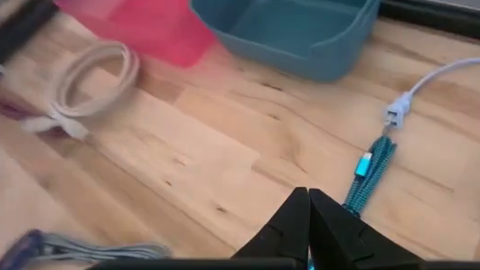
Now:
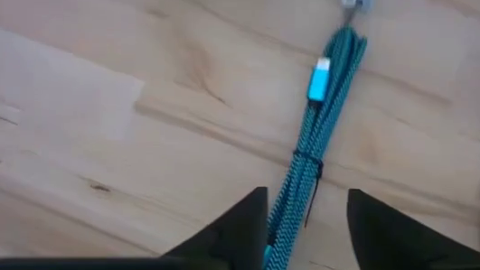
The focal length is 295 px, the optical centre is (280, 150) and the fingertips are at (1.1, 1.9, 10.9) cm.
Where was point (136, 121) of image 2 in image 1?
[252, 175]
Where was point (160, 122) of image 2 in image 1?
[265, 178]
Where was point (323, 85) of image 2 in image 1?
[365, 167]
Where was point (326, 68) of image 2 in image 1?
[369, 158]
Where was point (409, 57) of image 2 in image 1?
[426, 159]
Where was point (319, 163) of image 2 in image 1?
[357, 215]
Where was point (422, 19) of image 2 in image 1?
[435, 137]
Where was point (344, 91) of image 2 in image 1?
[379, 173]
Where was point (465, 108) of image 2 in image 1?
[464, 197]
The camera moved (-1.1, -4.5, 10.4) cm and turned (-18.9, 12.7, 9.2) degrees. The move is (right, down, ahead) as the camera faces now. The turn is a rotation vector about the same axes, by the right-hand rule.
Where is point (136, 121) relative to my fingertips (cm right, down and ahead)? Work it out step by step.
In image 1: (252, 175)
Lens distortion: small
Without the rotation = (252, 175) rotated by (18.9, -12.7, -9.2) degrees = (178, 85)
Disparity in x = 178 - 136 = 42 px
Pixels from centre = 178 - 280 = -102 px
Depth = (focal length * move right - pixels from centre * move ahead) / disparity = (295 * (-1.1) - (-102) * 10.4) / 42 = (-324.5 - (-1060.8)) / 42 = 736.3 / 42 = 17.5 cm
Right of the camera = (x - centre x) * depth / focal length = (136 - 280) * 17.5 / 295 = -8.5 cm
Down from the camera = (y - centre y) * depth / focal length = (121 - 150) * 17.5 / 295 = -1.7 cm
From the fingertips = (right, down, depth) - fingertips = (-8.5, -1.7, 17.5) - (1.1, 1.9, 10.9) = (-9.6, -3.6, 6.6) cm
Between the fingers? no
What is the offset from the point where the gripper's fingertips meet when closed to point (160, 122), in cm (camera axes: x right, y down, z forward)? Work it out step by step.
In image 1: (265, 178)
Lens distortion: small
Without the rotation = (265, 178) rotated by (18.9, -12.7, -9.2) degrees = (193, 86)
Disparity in y = 86 - 122 = -36 px
Pixels from centre = 86 - 150 = -64 px
Depth = (focal length * move down - pixels from centre * move ahead) / disparity = (295 * (-4.5) - (-64) * 10.4) / (-36) = (-1327.5 - (-665.6)) / (-36) = -661.9 / (-36) = 18.4 cm
Right of the camera = (x - centre x) * depth / focal length = (160 - 280) * 18.4 / 295 = -7.5 cm
Down from the camera = (y - centre y) * depth / focal length = (122 - 150) * 18.4 / 295 = -1.7 cm
From the fingertips = (right, down, depth) - fingertips = (-7.5, -1.7, 18.4) - (1.1, 1.9, 10.9) = (-8.6, -3.6, 7.5) cm
Between the fingers? no
